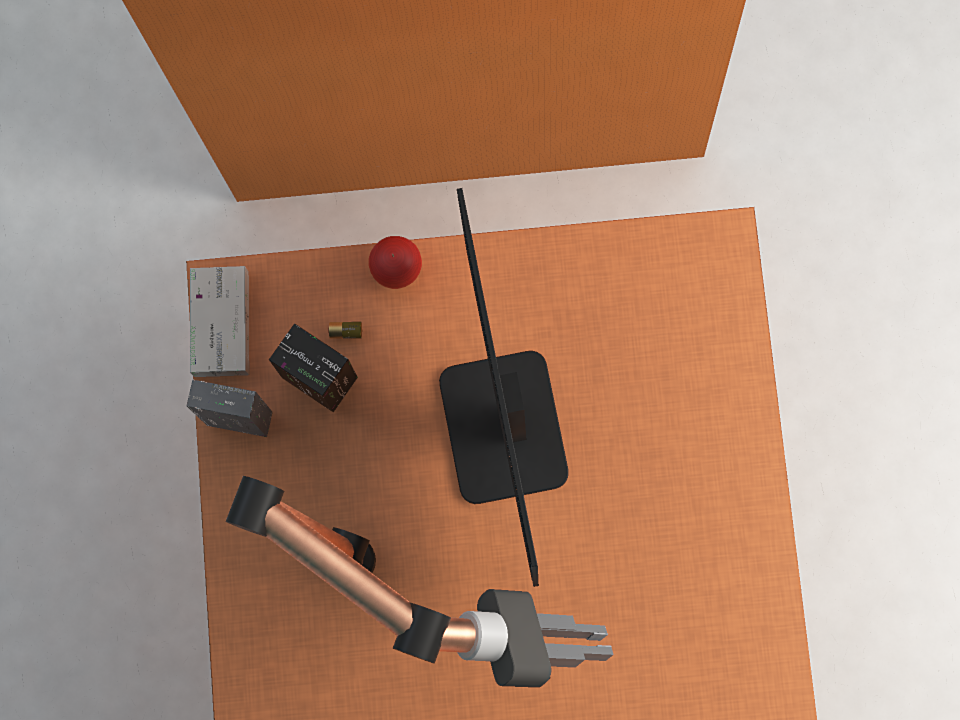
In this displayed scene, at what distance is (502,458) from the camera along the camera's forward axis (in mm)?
2929

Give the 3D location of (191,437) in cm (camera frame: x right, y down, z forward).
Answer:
(-55.5, 14.9, 366.6)

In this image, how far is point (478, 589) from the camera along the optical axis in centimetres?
290.1

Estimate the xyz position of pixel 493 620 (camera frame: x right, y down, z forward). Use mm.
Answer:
(18, 345, 2522)

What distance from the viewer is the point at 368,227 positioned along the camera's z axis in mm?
3737

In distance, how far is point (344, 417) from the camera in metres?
2.961

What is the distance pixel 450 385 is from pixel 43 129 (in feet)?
4.207

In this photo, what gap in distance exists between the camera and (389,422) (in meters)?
2.957

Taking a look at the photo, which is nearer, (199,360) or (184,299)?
(199,360)

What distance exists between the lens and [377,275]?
2945mm

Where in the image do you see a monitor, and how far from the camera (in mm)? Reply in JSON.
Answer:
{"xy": [483, 423], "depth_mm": 2941}

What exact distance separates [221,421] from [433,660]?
1.993ft

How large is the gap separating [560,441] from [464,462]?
151mm

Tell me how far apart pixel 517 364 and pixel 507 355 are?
0.84 inches

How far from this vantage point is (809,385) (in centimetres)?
364.5

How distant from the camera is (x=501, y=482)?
2.922 meters
